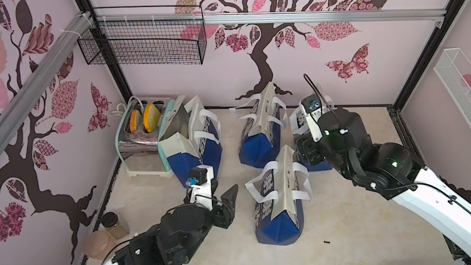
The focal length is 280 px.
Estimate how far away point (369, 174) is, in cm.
44.7
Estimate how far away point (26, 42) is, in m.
0.685
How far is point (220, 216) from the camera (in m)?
0.585
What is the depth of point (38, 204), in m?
0.719
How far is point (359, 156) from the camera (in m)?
0.463
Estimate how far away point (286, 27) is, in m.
0.998
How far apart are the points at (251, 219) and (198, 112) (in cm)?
38.3
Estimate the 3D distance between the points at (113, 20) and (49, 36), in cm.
22.0
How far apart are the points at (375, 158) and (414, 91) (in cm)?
87.9
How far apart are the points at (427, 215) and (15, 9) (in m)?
0.958
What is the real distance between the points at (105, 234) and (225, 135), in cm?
54.1
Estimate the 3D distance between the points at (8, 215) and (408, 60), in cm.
135.1
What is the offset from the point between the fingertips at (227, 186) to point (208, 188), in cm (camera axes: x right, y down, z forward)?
-3.1, -1.4, -10.5
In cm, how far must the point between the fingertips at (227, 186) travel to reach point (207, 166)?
11.6
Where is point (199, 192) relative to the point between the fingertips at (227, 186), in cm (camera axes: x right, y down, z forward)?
-4.8, -0.9, -11.5
